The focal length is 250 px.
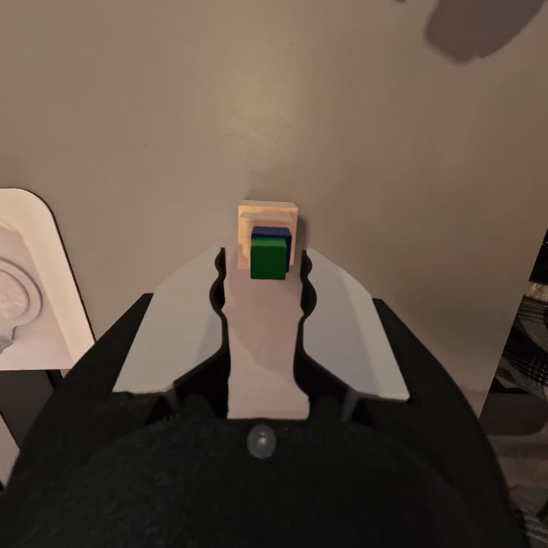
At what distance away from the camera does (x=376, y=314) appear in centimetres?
8.7

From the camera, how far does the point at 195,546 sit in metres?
0.038

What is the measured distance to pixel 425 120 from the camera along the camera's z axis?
0.755 feet

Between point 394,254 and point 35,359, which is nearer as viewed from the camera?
point 394,254

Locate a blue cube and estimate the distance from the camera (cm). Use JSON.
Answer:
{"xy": [270, 232], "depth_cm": 15.6}

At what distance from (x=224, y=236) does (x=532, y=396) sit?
0.552m

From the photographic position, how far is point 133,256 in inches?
10.70

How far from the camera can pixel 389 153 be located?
0.787ft

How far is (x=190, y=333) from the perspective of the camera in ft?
0.249

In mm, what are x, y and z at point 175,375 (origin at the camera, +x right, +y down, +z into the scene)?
(-26, 26, 64)

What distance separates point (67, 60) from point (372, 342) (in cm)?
31.8

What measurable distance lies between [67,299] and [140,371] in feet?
1.000

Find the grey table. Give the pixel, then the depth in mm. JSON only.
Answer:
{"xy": [160, 100], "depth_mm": 218}

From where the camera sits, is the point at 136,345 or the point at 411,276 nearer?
the point at 136,345

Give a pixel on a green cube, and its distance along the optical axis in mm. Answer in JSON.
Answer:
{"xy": [268, 263], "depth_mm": 138}

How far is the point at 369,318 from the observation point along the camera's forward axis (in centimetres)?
8.5

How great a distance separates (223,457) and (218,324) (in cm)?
3.8

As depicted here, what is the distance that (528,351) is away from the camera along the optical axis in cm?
33.4

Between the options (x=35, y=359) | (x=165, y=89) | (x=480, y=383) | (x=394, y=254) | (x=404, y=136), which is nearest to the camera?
(x=165, y=89)

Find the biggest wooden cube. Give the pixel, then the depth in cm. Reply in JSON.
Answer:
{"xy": [267, 206], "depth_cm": 21.4}

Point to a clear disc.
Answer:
[9, 277]

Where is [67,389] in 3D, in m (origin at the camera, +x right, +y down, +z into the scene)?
(-0.051, 0.028, 0.060)
